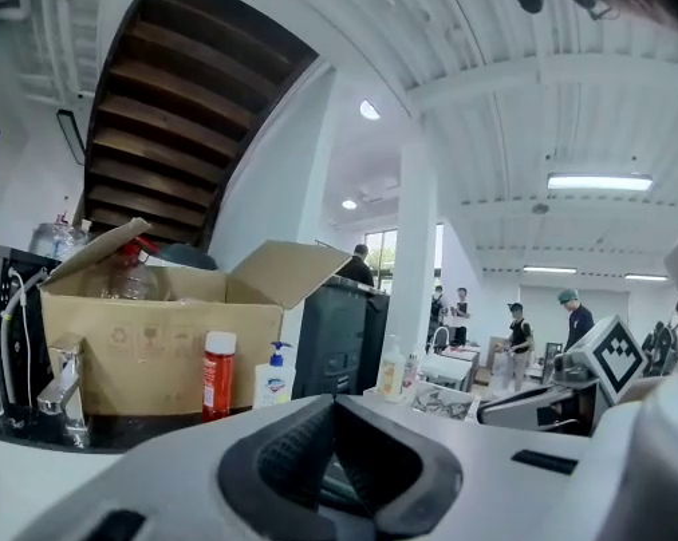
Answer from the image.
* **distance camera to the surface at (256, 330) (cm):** 43.2
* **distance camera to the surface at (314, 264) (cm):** 63.1
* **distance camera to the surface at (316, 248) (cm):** 71.6
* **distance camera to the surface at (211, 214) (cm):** 190.3
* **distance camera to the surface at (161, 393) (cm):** 28.5
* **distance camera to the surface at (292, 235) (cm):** 86.7
